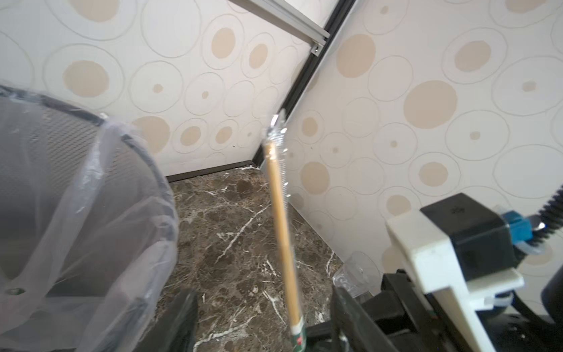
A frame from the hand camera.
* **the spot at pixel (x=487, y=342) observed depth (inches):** 5
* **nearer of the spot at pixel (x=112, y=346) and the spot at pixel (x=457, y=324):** spot at pixel (x=112, y=346)
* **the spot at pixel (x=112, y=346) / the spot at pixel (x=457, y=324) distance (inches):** 7
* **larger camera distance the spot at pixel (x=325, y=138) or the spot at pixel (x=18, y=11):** spot at pixel (x=325, y=138)
